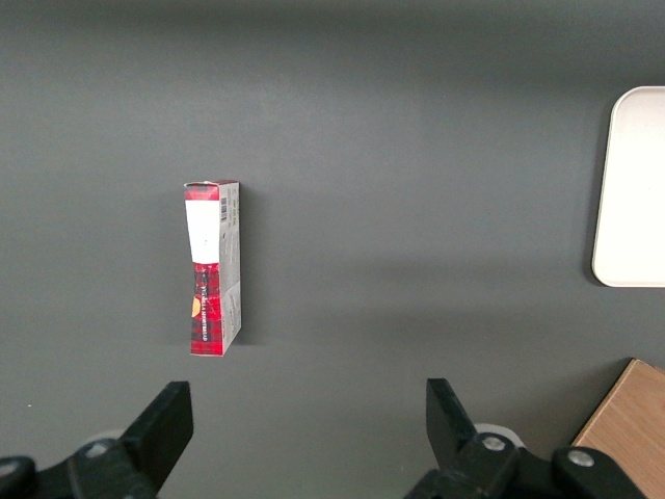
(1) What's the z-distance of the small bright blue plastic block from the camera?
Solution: There isn't a small bright blue plastic block in this view.
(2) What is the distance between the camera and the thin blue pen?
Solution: I don't see the thin blue pen anywhere in the frame.
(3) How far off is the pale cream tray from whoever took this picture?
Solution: Its depth is about 53.8 centimeters.
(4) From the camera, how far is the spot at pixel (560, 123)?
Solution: Close to 52.3 centimeters.
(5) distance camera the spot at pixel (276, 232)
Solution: About 54.6 centimeters.
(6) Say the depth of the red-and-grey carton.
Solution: 45.5 centimeters, roughly.
